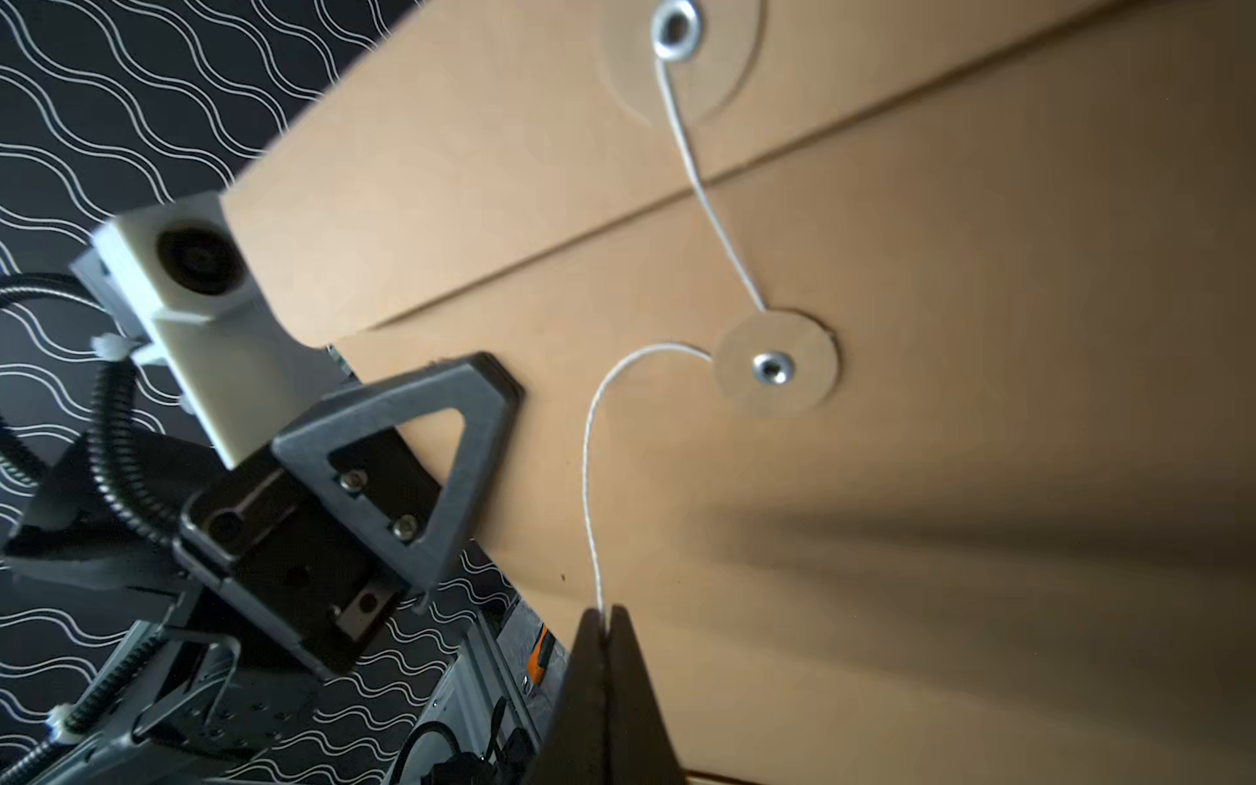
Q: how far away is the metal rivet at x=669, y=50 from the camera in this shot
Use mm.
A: Approximately 59 mm
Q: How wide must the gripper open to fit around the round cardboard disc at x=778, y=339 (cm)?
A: Approximately 2 cm
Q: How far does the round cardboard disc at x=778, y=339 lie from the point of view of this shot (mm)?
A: Approximately 78 mm
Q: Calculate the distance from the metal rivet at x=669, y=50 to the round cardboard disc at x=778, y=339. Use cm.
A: Approximately 4 cm
